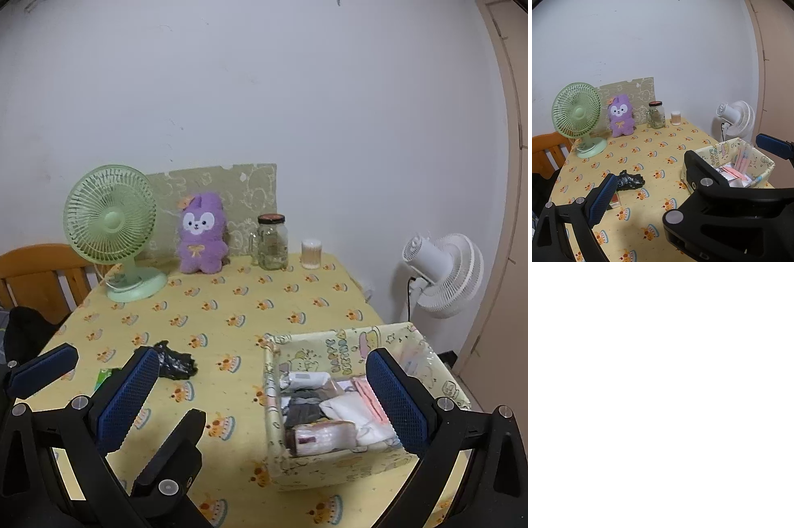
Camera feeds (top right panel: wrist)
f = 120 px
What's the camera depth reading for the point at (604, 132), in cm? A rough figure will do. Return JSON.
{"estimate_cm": 68}
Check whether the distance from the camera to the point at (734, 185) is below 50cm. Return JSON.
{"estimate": true}
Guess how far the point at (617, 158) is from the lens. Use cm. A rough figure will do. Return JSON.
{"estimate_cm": 45}
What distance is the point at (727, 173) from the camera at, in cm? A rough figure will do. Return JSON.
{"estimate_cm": 30}
